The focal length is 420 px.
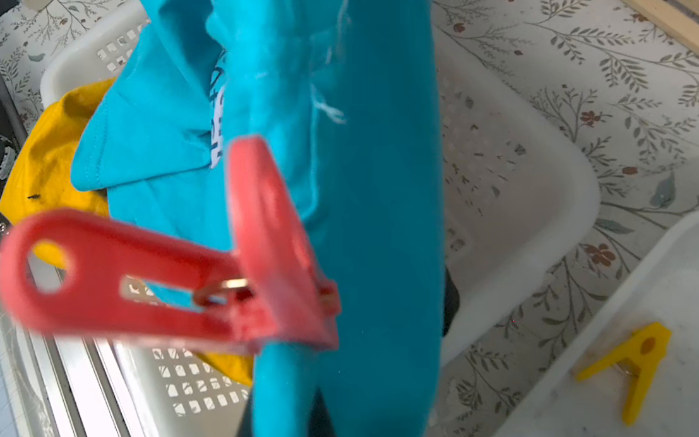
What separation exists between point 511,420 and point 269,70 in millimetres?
216

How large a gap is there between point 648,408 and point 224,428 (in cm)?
24.1

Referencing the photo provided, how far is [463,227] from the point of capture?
336 mm

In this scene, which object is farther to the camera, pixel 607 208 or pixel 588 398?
pixel 607 208

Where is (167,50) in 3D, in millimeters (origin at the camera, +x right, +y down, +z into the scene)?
(-101, -87, 213)

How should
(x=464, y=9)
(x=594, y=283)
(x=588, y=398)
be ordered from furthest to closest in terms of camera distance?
(x=464, y=9), (x=594, y=283), (x=588, y=398)

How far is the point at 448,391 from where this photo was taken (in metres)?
0.309

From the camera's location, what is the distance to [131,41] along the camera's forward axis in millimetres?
343

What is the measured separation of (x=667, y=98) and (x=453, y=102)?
0.640 ft

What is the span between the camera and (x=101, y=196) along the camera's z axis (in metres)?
0.253

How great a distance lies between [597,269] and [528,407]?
132 millimetres

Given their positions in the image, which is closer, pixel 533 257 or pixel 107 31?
pixel 533 257

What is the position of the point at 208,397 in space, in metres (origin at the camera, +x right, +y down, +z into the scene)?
(-0.086, 0.097, 0.259)

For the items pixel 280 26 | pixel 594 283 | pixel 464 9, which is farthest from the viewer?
pixel 464 9

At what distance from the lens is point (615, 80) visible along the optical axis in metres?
0.374

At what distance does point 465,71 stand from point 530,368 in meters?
0.184

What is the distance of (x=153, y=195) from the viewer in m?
0.223

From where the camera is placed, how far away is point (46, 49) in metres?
0.473

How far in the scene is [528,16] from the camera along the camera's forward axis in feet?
1.334

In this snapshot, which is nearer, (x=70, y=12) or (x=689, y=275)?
(x=689, y=275)

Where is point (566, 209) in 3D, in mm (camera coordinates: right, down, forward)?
(108, -7, 236)

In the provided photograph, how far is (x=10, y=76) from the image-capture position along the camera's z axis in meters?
0.463

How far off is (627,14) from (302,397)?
45.3 cm
